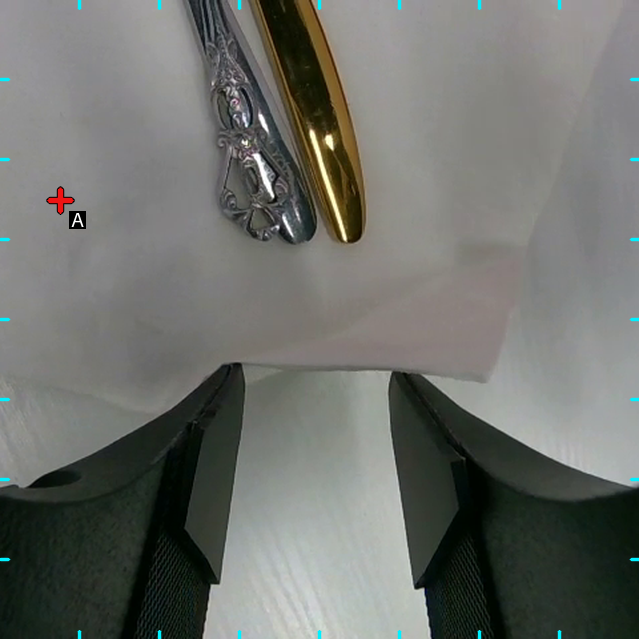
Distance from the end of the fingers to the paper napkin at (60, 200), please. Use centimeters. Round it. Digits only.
8
